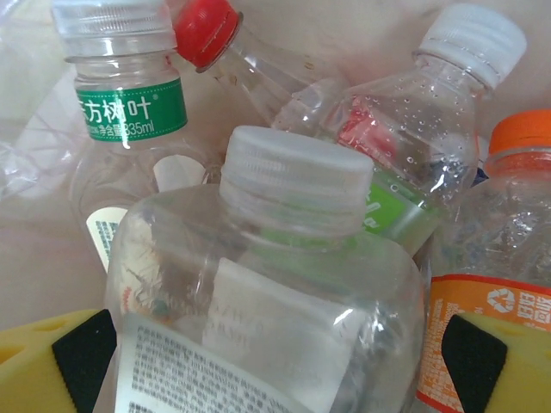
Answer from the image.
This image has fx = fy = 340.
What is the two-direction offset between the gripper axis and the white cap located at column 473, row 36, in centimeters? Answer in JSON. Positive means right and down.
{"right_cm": 7.3, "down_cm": -7.3}
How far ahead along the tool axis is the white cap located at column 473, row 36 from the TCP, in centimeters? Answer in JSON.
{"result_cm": 7.3}
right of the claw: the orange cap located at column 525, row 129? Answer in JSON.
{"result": true}
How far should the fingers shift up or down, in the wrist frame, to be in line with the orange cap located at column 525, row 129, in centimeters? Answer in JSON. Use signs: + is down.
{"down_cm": -3.7}
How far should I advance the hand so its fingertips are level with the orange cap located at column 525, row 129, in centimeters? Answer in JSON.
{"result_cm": 7.7}
